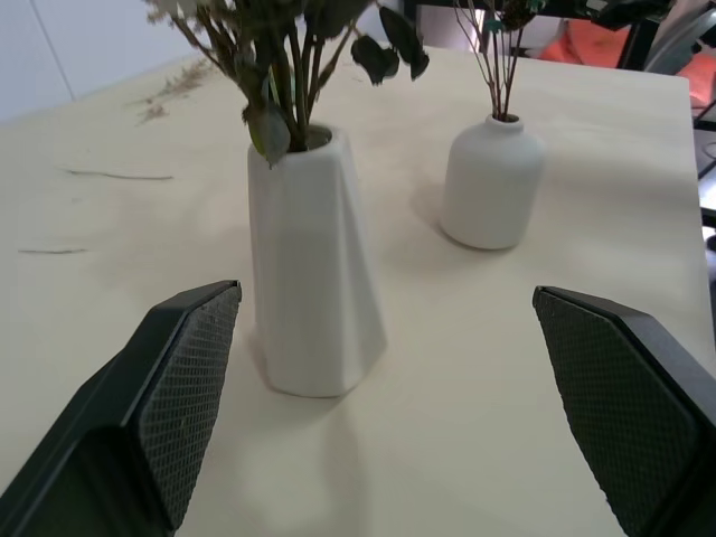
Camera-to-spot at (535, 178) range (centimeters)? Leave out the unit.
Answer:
33.5
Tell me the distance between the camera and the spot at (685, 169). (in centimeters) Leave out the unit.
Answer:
48.7
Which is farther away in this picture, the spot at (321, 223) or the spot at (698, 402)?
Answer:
spot at (321, 223)
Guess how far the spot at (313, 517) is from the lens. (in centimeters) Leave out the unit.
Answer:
20.8
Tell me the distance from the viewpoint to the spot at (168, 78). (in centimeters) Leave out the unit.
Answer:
70.3
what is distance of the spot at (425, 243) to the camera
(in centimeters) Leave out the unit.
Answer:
37.9
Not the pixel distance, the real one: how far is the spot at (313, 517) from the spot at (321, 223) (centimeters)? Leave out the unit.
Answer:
13.9
